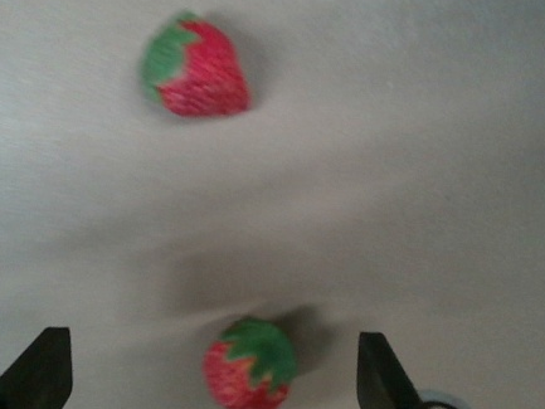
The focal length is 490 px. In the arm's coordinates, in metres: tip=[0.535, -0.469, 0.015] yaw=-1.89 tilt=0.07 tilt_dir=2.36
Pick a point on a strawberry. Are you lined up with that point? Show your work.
Strawberry: at (249, 366)
Going straight down, the gripper lands at: (215, 359)
Offset right in the image ≈ 0.011 m
Offset up in the image ≈ 0.001 m
Image right, in the arm's axes = (cos(yaw), sin(yaw)) = (cos(-1.89), sin(-1.89)) = (-0.314, -0.949)
Image up, in the arm's axes = (-sin(yaw), cos(yaw)) = (0.949, -0.314)
Move = offset right · image right + offset up · image up = 0.011 · (-0.314, -0.949) + 0.001 · (0.949, -0.314) = (-0.003, -0.011) m
Target = tip + move = (0.535, -0.469) + (-0.003, -0.011) = (0.532, -0.480) m
Distance to move = √((-0.003)² + (-0.011)²) = 0.011 m
Lined up (within 0.02 m)? 0.011 < 0.02, so yes
